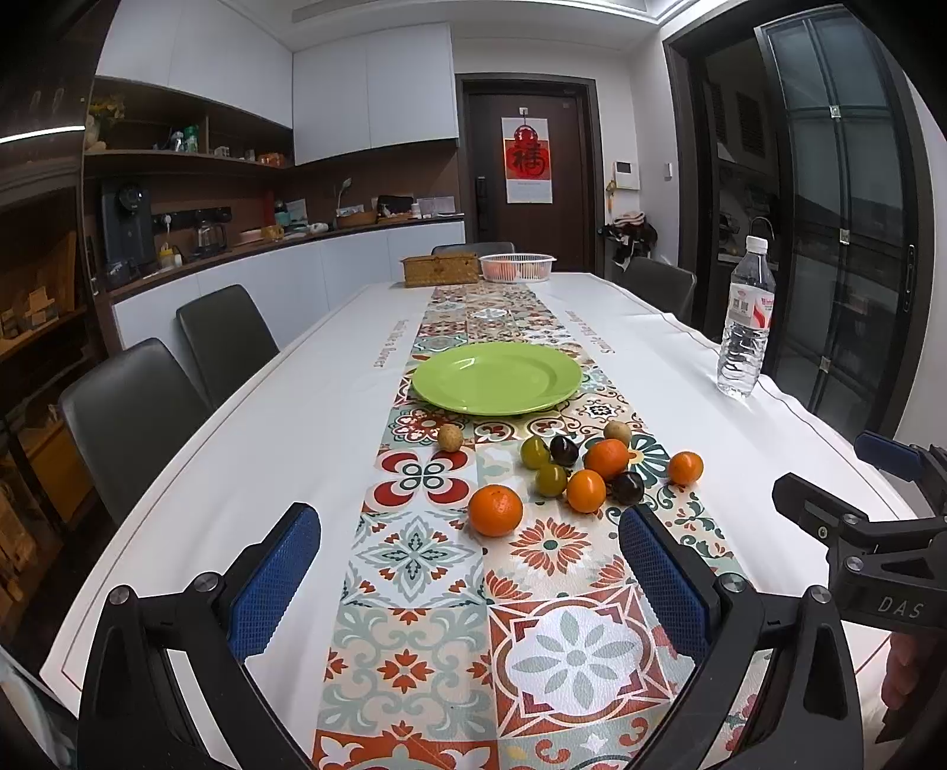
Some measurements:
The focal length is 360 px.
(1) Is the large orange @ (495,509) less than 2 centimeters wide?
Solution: no
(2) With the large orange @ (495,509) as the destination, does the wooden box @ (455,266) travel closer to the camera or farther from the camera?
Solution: closer
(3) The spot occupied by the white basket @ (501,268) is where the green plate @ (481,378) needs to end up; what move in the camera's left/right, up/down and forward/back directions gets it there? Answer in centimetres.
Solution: right 9.0 centimeters; up 40.9 centimeters; forward 65.6 centimeters
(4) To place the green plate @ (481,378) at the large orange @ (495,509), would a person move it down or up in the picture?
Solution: down
